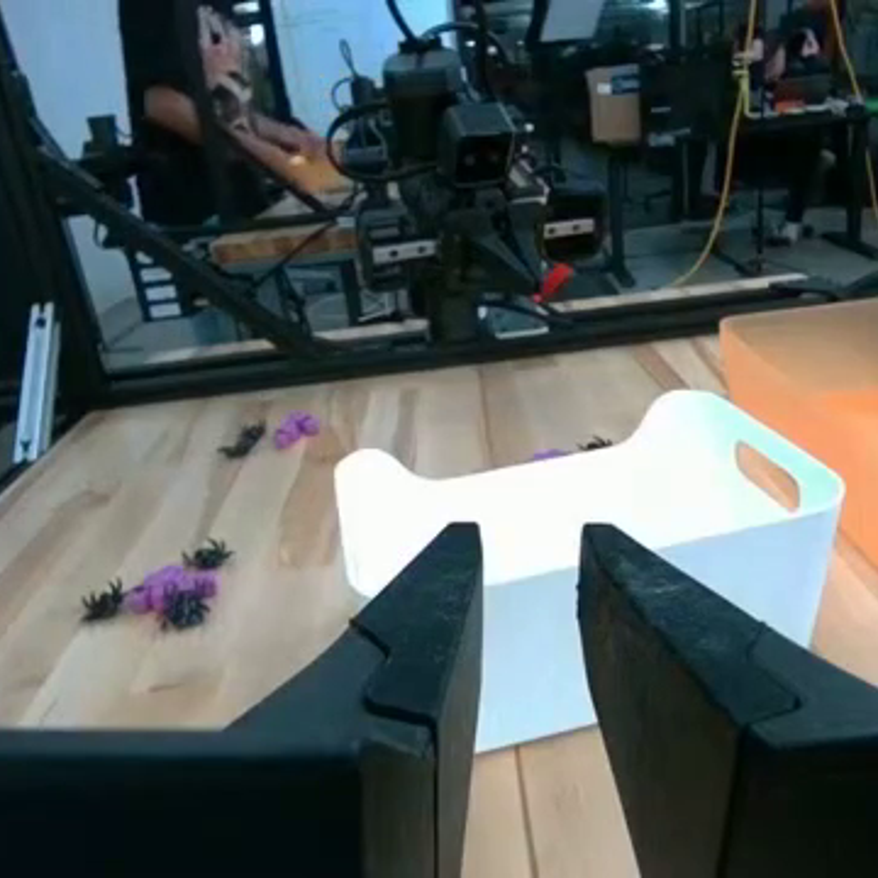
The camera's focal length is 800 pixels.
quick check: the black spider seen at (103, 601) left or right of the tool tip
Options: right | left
left
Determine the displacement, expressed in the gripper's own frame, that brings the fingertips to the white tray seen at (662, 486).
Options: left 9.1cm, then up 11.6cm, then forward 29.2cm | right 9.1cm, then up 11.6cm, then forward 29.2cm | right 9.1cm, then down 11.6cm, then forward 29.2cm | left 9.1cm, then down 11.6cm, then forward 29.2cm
right 9.1cm, then down 11.6cm, then forward 29.2cm
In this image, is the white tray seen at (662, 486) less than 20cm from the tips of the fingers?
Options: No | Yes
No
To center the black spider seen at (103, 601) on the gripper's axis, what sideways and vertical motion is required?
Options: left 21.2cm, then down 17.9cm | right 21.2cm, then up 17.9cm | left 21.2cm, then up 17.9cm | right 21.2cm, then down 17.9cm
left 21.2cm, then down 17.9cm
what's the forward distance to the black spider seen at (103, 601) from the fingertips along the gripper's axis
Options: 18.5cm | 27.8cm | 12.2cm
27.8cm
